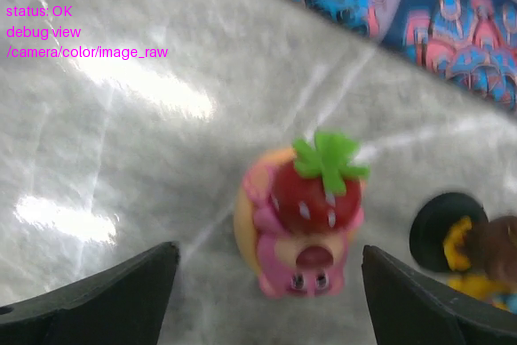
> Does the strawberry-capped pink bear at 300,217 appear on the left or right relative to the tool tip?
right
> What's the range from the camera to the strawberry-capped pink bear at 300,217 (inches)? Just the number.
4.4
